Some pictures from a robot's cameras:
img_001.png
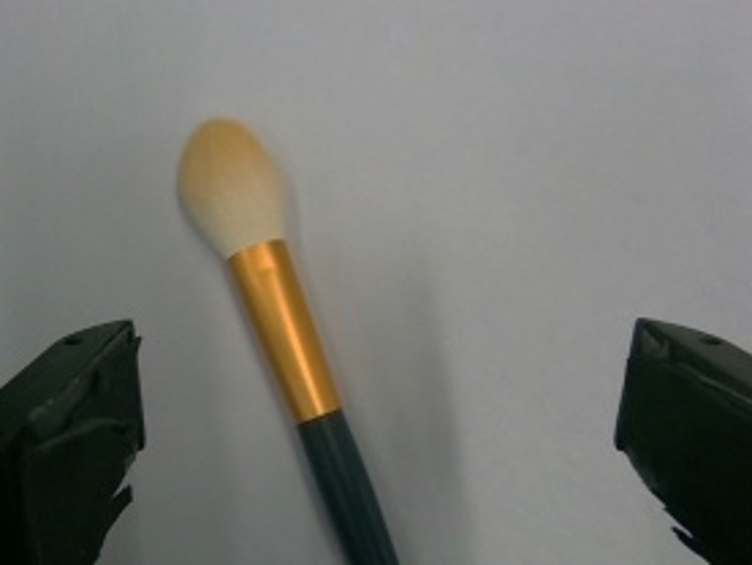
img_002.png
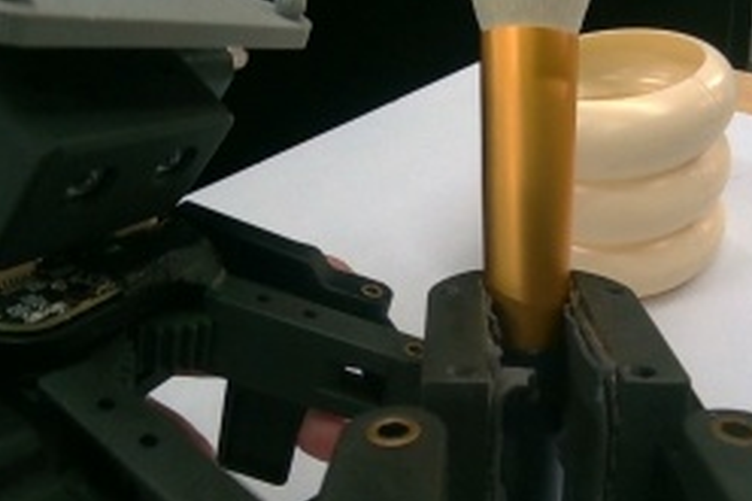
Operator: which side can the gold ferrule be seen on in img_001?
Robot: Left.
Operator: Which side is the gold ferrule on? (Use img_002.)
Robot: Right.
